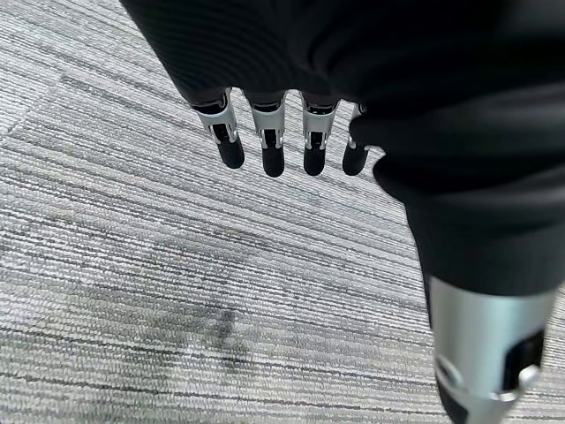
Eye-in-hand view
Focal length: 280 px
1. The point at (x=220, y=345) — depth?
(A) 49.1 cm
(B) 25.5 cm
B
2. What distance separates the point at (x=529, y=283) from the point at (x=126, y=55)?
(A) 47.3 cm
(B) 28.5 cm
A
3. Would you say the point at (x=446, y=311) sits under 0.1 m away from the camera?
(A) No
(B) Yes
B
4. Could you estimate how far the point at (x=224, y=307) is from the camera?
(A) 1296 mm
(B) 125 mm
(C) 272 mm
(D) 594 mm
C
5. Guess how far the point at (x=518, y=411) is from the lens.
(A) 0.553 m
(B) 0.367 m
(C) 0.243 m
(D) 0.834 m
B
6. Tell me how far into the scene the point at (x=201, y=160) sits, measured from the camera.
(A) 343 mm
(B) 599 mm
A
